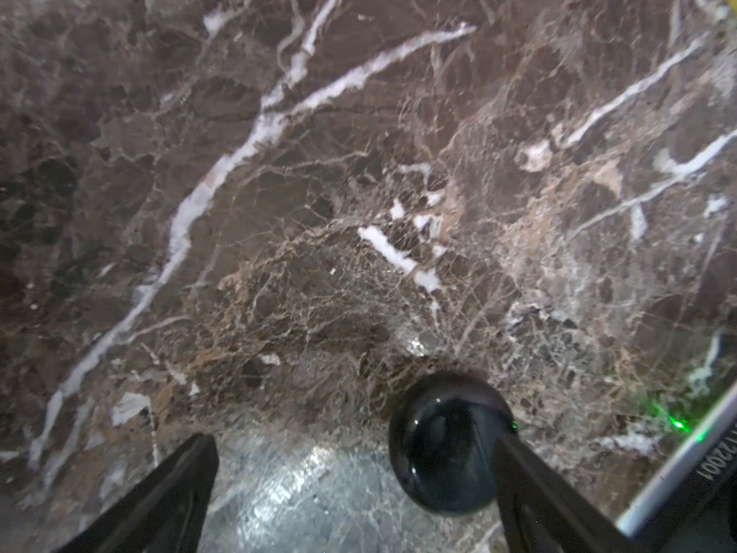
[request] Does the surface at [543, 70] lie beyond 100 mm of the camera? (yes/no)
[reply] Yes.
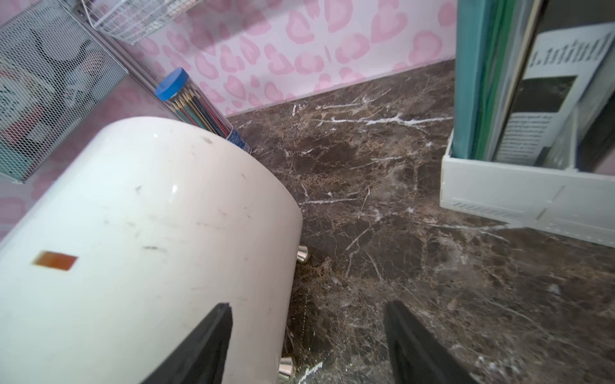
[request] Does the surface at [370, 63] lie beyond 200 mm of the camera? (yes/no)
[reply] Yes.
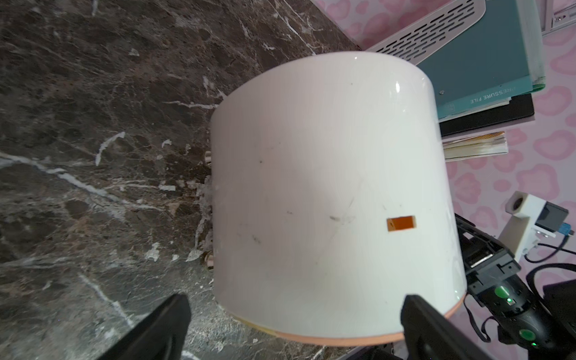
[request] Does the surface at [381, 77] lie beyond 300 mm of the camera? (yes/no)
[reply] No.
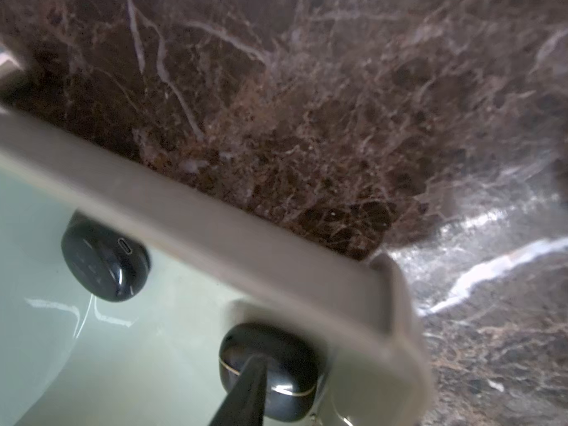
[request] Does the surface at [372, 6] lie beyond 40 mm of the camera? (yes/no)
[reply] Yes.
